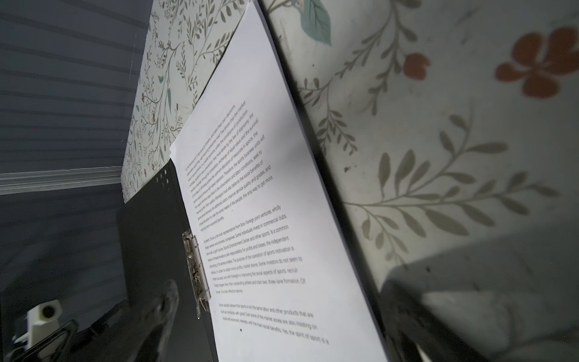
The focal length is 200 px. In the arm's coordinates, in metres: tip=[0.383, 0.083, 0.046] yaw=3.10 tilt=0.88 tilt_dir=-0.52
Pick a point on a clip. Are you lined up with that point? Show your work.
Clip: pixel (195, 266)
Spot straight below the gripper: (320, 264)
Gap right in the image ≈ -0.180 m
Gap up in the image ≈ -0.071 m
Image right, in the arm's axes = (cos(yaw), sin(yaw)) = (cos(3.10), sin(3.10)) = (-0.999, 0.042)
Image up, in the arm's axes = (-sin(yaw), cos(yaw)) = (-0.042, -0.999)
Move = gap right · image right + gap up · image up = -0.180 · (-0.999, 0.042) + (-0.071) · (-0.042, -0.999) = (0.183, 0.063) m
New position = tip + move = (0.383, 0.083) + (0.183, 0.063) = (0.566, 0.146) m
Length of the move = √(0.183² + 0.063²) = 0.194 m
Lined up (within 0.02 m)? 0.194 ≥ 0.02, so no
